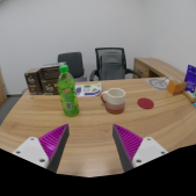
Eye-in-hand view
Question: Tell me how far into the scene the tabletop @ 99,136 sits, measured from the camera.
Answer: approx. 32.2 cm

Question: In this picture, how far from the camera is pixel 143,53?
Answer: approx. 173.2 cm

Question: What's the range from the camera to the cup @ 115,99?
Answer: approx. 37.4 cm

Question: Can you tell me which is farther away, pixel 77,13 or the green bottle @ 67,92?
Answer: pixel 77,13

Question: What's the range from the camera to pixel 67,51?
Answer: approx. 155.1 cm

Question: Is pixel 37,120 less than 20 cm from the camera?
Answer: no

